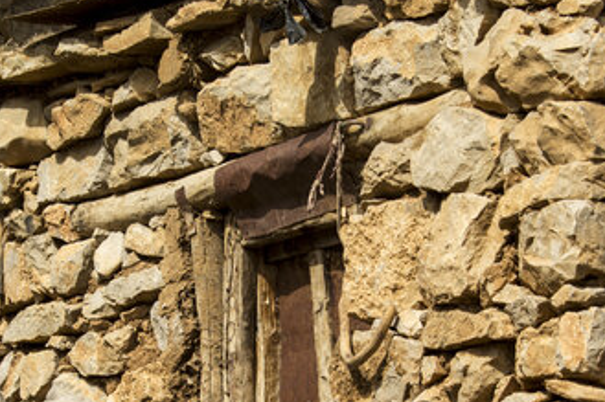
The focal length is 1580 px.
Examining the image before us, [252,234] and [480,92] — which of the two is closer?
[480,92]

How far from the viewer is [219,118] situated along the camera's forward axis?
7310 mm

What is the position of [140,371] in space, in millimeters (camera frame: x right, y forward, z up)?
(-780, 7578, -824)

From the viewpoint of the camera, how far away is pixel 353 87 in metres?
6.65

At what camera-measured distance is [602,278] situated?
5463mm

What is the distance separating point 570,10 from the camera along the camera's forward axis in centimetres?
570

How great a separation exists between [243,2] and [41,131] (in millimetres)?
1706

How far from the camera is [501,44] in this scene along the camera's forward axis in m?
5.84

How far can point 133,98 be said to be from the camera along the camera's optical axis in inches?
308

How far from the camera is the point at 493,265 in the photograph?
5727 mm

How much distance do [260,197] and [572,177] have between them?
1.93 metres

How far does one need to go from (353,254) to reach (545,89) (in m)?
1.18

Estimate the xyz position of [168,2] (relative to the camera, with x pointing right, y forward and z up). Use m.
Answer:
(-0.65, 7.70, 0.96)

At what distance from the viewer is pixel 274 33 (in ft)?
23.3

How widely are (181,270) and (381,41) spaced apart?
1667mm

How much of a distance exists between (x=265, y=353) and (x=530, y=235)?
6.47ft

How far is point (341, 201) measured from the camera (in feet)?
21.7

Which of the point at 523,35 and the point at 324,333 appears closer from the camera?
the point at 523,35

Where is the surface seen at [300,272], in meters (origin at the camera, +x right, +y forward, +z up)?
(-0.01, 7.18, -0.33)

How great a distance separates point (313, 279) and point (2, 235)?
223 centimetres

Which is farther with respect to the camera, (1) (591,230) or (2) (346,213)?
(2) (346,213)
